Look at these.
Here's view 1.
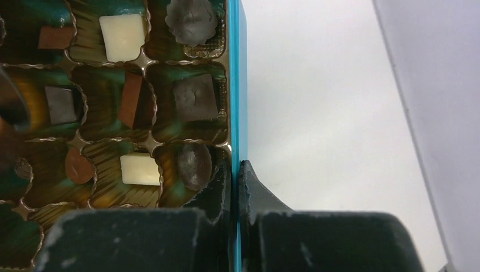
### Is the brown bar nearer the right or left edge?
Left

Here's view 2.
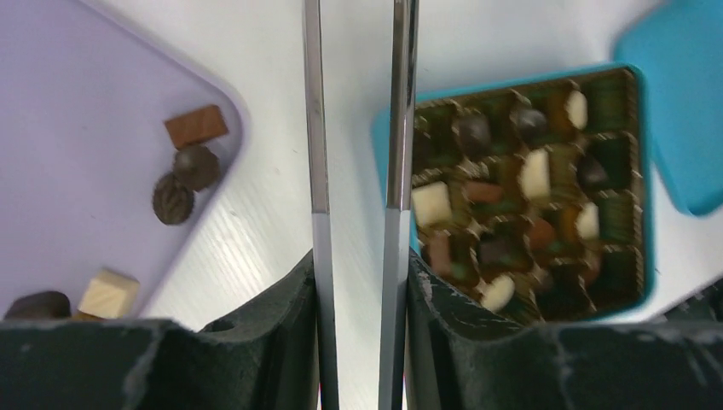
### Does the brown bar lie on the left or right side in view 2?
Left

